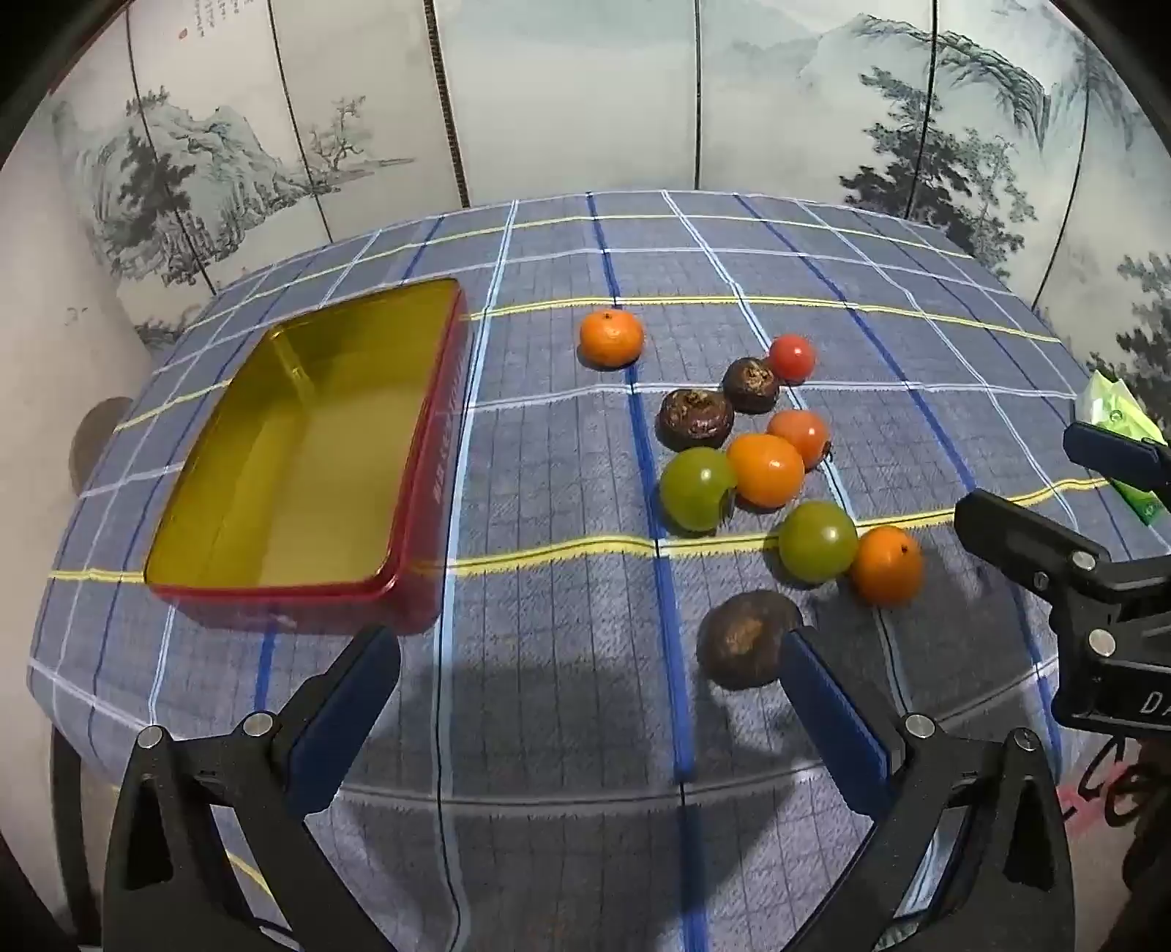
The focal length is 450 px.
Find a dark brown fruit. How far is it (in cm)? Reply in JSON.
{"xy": [750, 381], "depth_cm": 24.3}
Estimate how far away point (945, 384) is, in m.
0.266
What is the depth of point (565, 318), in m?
0.325
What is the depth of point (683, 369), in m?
0.279
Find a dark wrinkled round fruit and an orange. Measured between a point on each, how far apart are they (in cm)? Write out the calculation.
Dark wrinkled round fruit: pixel (738, 652), depth: about 15.3 cm
Orange: pixel (770, 471), depth: about 19.5 cm
Difference in the image plane: about 7.5 cm
Depth difference = 19.5 - 15.3 = 4.2 cm
Distance = sqrt(difference in the image plane^2 + depth difference^2) = sqrt(7.5^2 + 4.2^2) = 8.6 cm
